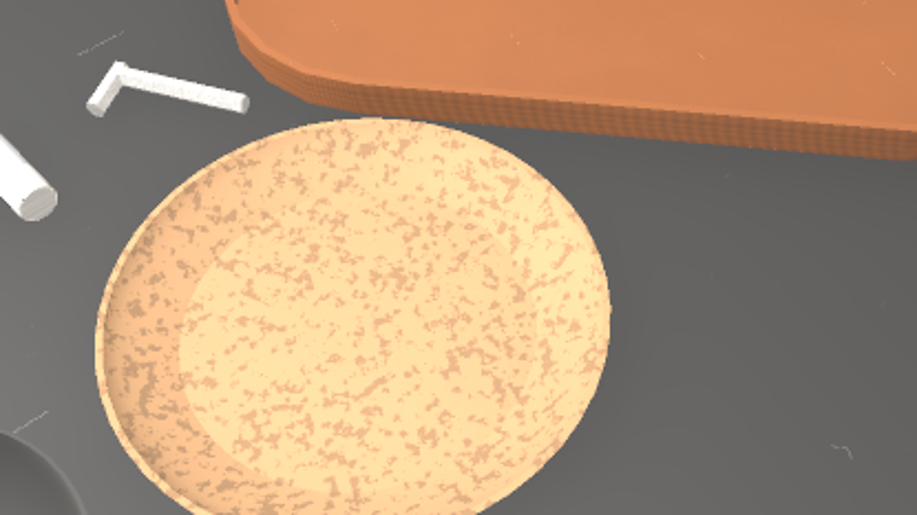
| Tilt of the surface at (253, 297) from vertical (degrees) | 90° |
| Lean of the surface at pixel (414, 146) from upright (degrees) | 58° |
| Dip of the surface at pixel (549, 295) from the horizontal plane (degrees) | 25° |
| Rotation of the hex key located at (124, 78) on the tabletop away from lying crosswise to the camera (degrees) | 19° |
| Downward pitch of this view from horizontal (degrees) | 53° |
